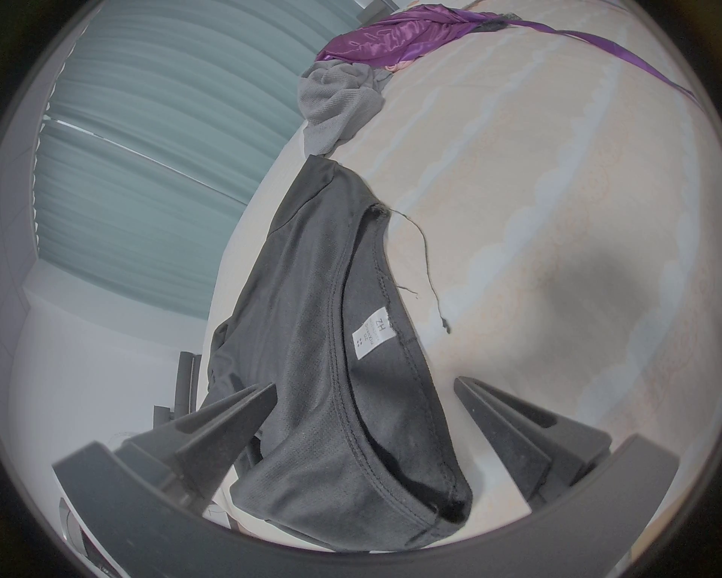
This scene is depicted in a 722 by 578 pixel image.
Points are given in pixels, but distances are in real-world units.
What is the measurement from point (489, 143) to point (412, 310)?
125mm

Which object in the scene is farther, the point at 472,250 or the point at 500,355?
the point at 472,250

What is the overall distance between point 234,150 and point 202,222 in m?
0.652

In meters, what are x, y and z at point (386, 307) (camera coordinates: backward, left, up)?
(-0.120, -0.016, -0.011)

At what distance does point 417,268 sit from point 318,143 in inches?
11.25

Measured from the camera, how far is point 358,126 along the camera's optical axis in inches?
9.28

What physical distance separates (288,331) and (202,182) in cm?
167.1

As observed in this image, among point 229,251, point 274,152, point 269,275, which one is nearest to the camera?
point 269,275

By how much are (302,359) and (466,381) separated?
0.116 meters

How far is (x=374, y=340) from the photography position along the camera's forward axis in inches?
4.65

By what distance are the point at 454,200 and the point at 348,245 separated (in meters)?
0.085

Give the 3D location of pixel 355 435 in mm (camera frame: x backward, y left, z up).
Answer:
(-98, 3, -85)

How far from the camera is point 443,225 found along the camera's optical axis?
0.358 ft

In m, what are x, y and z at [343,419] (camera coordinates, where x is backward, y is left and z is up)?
(-0.104, 0.010, -0.078)

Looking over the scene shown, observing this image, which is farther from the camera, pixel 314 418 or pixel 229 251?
pixel 229 251

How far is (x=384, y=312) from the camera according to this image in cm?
12.0

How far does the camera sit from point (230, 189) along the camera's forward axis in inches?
48.23

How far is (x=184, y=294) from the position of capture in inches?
66.98

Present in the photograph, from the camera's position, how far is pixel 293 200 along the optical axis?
24.4 centimetres

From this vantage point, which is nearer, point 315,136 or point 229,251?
point 315,136

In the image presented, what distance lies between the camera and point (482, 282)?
8.6cm

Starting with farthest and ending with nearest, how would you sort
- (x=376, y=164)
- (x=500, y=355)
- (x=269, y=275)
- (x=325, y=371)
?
(x=269, y=275) > (x=376, y=164) > (x=325, y=371) > (x=500, y=355)

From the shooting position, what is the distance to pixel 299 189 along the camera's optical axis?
24.1 cm
